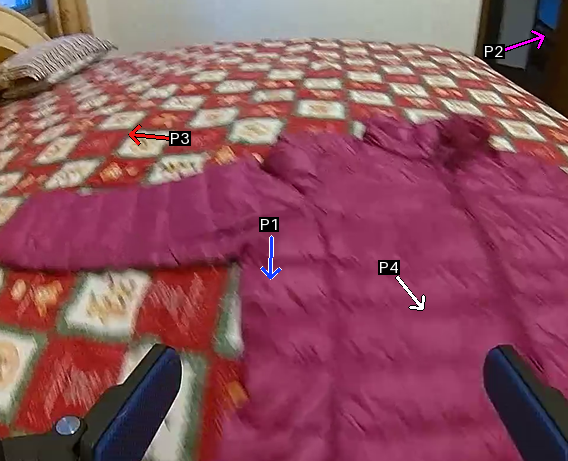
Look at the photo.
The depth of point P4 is 25.5cm.
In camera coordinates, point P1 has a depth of 28.6cm.
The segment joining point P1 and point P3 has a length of 46.0cm.
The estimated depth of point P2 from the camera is 288.6cm.
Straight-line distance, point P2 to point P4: 441.0cm.
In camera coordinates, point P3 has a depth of 59.7cm.
